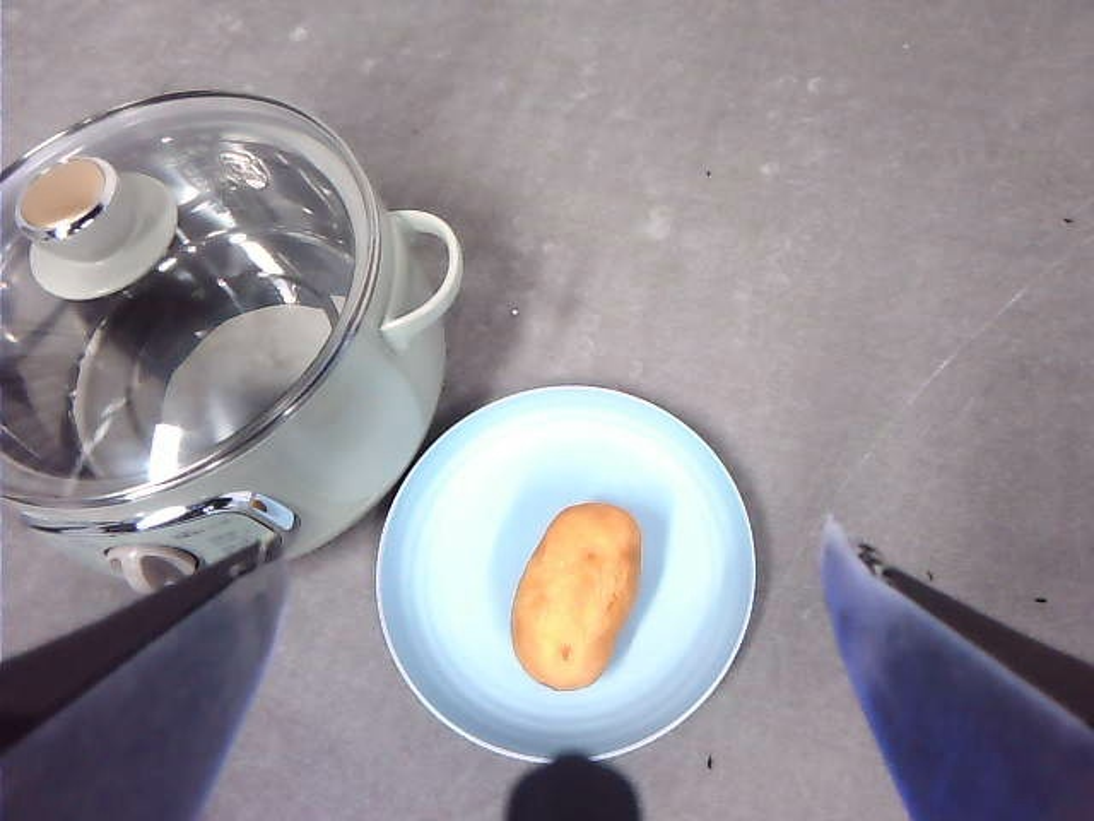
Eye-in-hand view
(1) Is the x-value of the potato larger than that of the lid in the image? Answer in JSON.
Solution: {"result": "yes"}
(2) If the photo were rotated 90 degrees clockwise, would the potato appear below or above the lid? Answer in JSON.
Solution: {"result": "below"}
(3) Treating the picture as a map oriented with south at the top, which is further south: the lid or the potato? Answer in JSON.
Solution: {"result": "the lid"}
